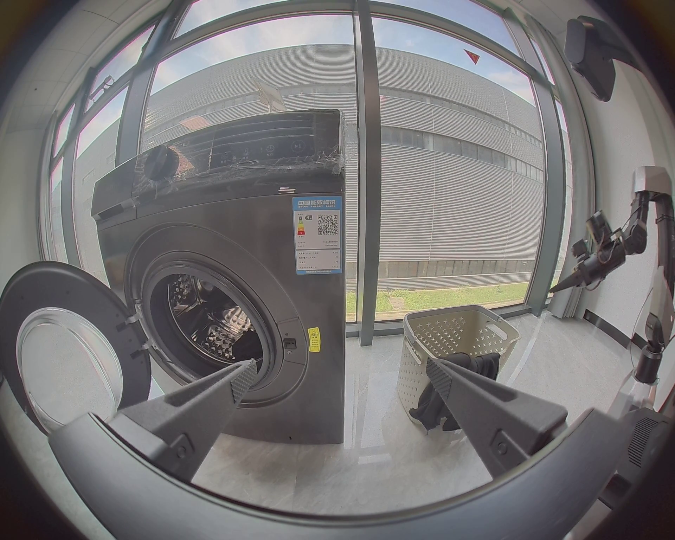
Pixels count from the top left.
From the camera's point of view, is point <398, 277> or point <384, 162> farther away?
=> point <398, 277>
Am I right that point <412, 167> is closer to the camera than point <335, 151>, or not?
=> no
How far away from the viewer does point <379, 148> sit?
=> 665 mm
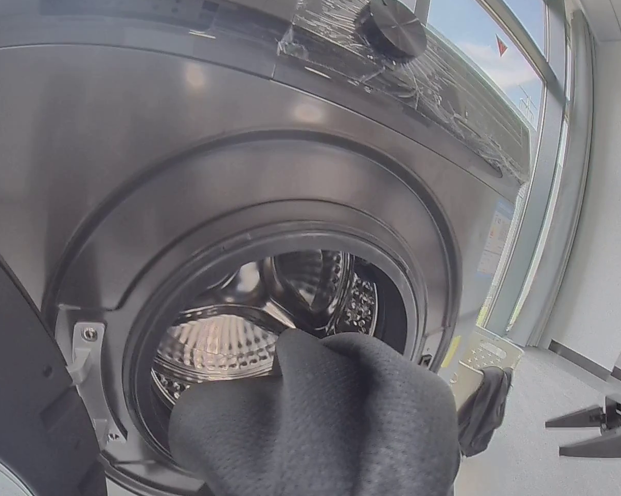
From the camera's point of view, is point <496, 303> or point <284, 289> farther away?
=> point <496, 303>
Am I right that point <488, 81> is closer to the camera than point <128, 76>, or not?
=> no
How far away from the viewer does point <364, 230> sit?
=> 232 mm
